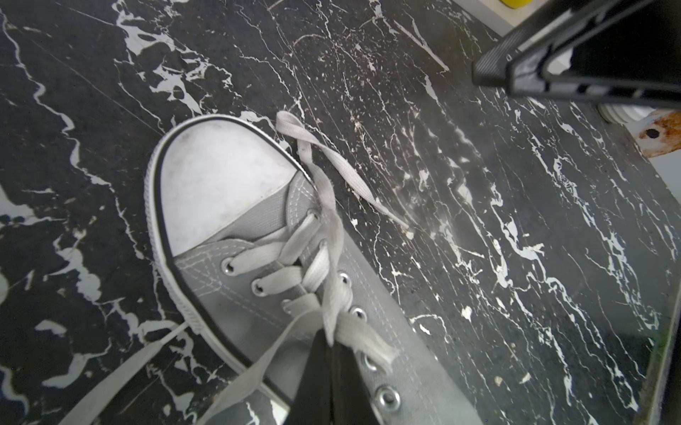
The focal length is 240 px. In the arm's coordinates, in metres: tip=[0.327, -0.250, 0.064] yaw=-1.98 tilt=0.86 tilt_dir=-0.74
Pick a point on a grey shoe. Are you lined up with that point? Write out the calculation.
Grey shoe: at (227, 185)
Spot straight below the gripper: (301, 325)
Error right in the picture ≈ -0.048 m
Error up in the picture ≈ 0.062 m
Picture right, in the arm's axes = (cos(yaw), sin(yaw)) = (cos(-1.98), sin(-1.98)) = (-0.398, -0.917)
Picture up, in the arm's axes = (-sin(yaw), cos(yaw)) = (0.917, -0.398)
Move = error right * picture right + error up * picture up = -0.048 * (-0.398, -0.917) + 0.062 * (0.917, -0.398) = (0.076, 0.019) m
New position = tip + move = (0.327, -0.250) + (0.076, 0.019) = (0.403, -0.231) m
Distance to move = sqrt(0.076^2 + 0.019^2) = 0.078 m
Lined up (within 0.02 m)? 0.078 >= 0.02, so no
